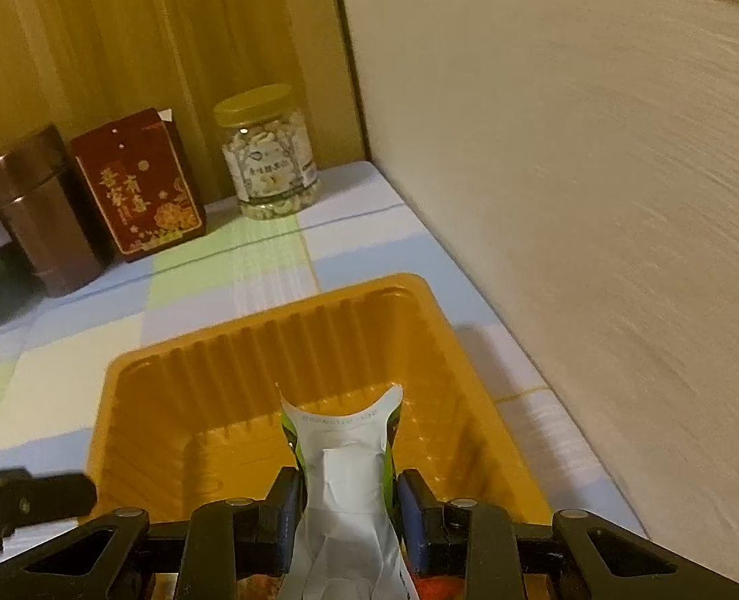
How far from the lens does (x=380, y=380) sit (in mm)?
334

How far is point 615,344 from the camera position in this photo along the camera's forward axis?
0.230 metres

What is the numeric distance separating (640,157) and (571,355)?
0.137 metres

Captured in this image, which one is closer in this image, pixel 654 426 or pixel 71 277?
pixel 654 426

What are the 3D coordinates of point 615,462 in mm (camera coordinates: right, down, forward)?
(137, 86, 245)

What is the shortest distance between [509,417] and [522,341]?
0.212 feet

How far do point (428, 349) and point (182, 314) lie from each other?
267 millimetres

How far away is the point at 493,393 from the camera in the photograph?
1.049 ft

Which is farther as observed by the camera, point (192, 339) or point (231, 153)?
point (231, 153)

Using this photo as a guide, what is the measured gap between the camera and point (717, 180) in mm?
139

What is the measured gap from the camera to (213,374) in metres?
0.312

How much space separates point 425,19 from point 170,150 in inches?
12.14

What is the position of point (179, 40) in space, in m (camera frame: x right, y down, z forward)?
(-0.220, -0.318, 0.519)

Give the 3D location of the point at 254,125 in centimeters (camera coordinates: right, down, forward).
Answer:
(-12.0, -19.1, 51.4)

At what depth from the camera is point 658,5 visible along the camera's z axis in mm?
134

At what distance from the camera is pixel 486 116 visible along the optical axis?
303 millimetres

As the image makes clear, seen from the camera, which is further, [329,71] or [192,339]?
[329,71]

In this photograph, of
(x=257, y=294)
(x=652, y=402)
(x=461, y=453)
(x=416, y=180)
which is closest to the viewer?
(x=652, y=402)

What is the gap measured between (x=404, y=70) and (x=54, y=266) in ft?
1.454

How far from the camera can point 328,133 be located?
636mm

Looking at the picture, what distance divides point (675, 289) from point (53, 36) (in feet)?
2.143

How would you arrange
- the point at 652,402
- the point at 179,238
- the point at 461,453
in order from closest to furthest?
the point at 652,402 → the point at 461,453 → the point at 179,238

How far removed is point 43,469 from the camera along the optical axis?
1.052 feet
